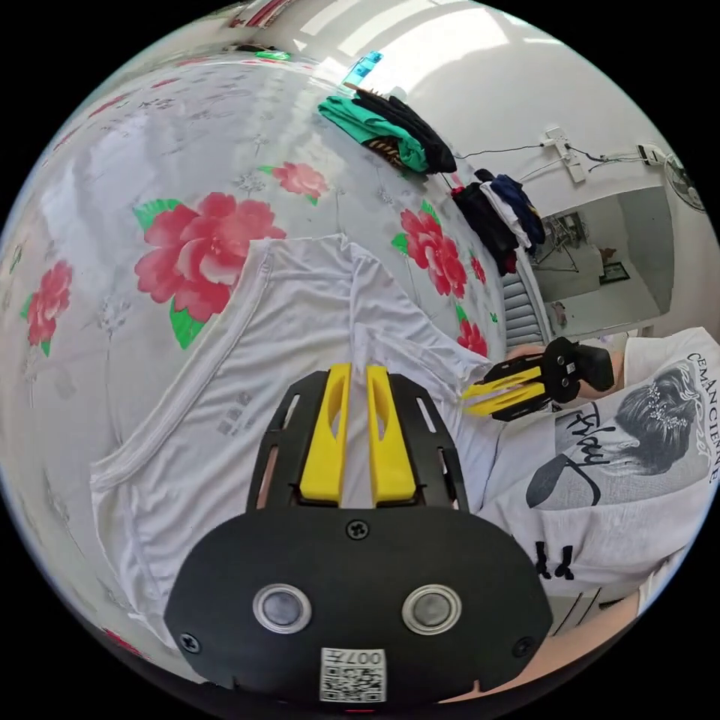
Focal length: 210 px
### Say which is more distant from the camera: the spot at <271, 259> or the spot at <533, 332>. Answer in JSON.
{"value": "spot at <533, 332>"}

### Depth reading at the spot at <298, 417>, in m? Answer in JSON.
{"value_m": 0.084}

### I want to know how far the spot at <353, 486> is from the camera. Give it in m. Answer in JSON.
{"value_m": 0.168}

